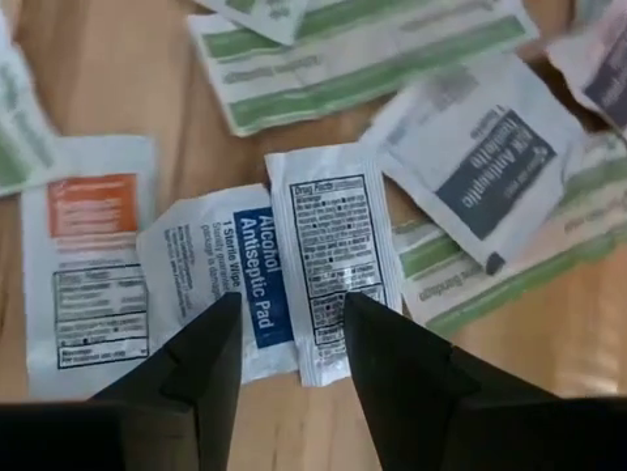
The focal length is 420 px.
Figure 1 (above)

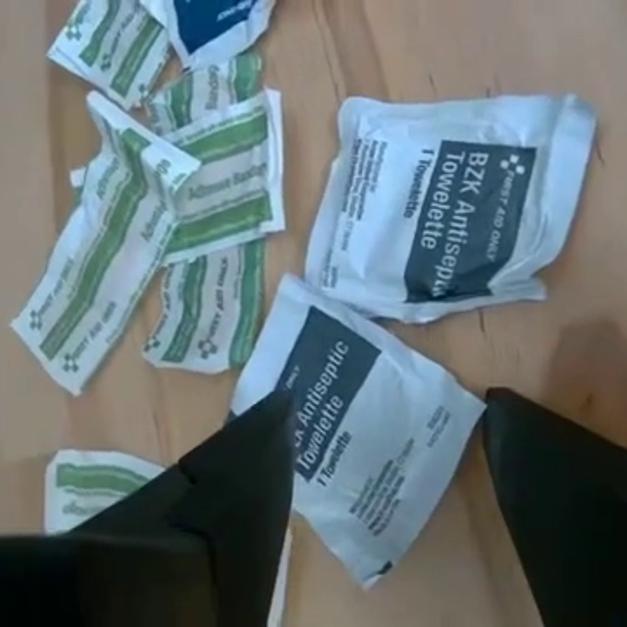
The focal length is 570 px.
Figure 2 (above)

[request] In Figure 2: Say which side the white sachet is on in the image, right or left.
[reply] right
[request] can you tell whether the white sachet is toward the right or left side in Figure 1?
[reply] right
